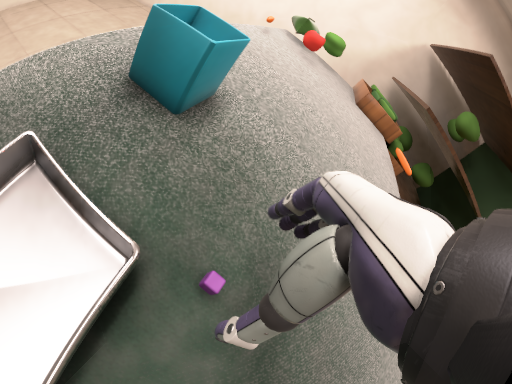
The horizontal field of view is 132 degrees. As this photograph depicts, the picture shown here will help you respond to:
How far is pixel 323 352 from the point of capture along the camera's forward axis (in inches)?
10.28

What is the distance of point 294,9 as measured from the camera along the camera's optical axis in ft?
5.767

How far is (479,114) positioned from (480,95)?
457mm

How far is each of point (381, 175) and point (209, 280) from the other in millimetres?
846

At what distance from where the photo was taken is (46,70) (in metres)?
0.207

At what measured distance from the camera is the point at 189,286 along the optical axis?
0.713ft

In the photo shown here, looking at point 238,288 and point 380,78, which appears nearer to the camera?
point 238,288

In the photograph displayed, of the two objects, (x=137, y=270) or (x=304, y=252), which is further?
(x=137, y=270)

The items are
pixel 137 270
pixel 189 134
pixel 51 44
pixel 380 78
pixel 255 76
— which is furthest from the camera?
pixel 380 78

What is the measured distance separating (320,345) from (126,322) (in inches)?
10.37

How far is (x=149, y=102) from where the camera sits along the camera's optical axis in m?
0.309

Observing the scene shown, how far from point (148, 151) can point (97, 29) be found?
7.710 feet

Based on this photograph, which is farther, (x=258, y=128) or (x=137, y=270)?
(x=258, y=128)

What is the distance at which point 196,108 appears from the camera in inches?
14.39

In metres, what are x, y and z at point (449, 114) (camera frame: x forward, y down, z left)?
(1.748, -0.883, -2.205)

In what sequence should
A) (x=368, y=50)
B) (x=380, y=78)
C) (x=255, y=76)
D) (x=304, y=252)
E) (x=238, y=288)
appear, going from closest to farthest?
1. (x=304, y=252)
2. (x=238, y=288)
3. (x=255, y=76)
4. (x=368, y=50)
5. (x=380, y=78)

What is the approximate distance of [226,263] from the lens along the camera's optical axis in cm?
25.8

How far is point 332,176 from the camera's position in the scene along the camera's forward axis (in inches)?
4.52

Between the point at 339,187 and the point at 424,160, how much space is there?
117.34 inches

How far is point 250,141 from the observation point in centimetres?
40.5

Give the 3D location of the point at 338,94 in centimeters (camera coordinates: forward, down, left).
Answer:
(111.8, -55.1, -46.7)

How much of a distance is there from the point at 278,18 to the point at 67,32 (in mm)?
2147

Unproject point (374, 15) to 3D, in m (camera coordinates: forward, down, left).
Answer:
(1.502, -1.762, -1.183)
